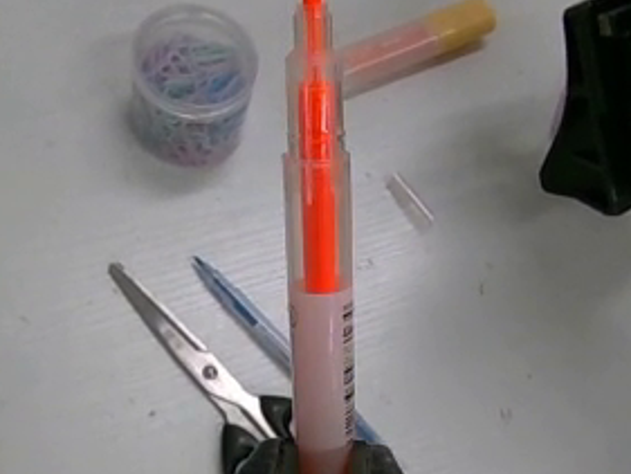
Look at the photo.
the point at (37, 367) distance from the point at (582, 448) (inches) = 11
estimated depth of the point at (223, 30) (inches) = 17
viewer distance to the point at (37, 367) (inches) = 16
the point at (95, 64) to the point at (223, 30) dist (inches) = 3
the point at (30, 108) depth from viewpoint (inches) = 18
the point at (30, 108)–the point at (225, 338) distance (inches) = 6
